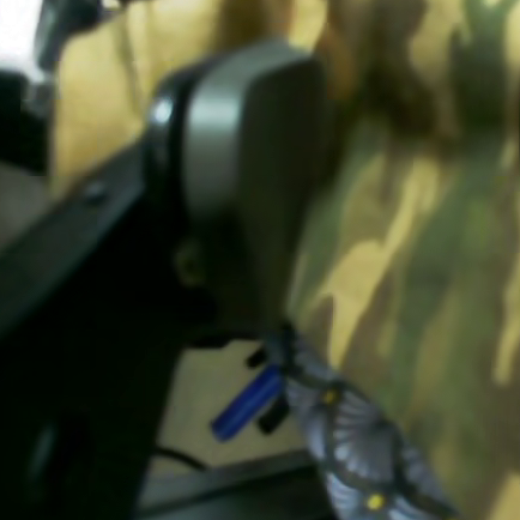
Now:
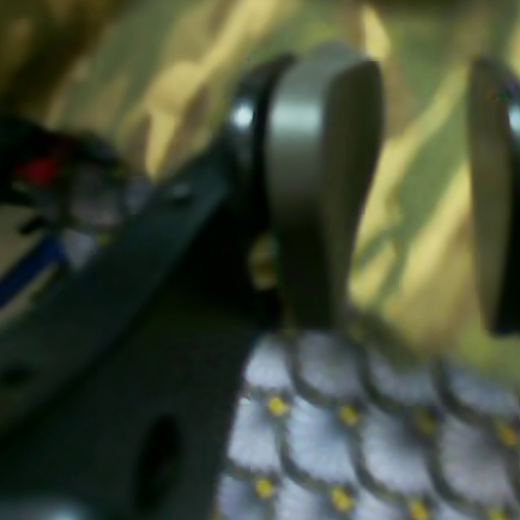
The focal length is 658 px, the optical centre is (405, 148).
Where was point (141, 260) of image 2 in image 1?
on the gripper
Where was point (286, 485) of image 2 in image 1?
out of view
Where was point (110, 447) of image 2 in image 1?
on the gripper
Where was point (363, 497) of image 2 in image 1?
out of view
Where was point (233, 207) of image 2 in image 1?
on the gripper
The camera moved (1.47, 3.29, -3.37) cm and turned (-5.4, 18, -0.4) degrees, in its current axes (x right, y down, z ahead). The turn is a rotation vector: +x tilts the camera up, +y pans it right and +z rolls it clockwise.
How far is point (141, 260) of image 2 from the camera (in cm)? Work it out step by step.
Same point in image 1: it moves with the camera, so can't triangulate
Depth by eye ~ 7.4 cm
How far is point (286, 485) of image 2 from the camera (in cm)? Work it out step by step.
Same point in image 1: out of view, so can't triangulate
Depth by eye ~ 22.6 cm
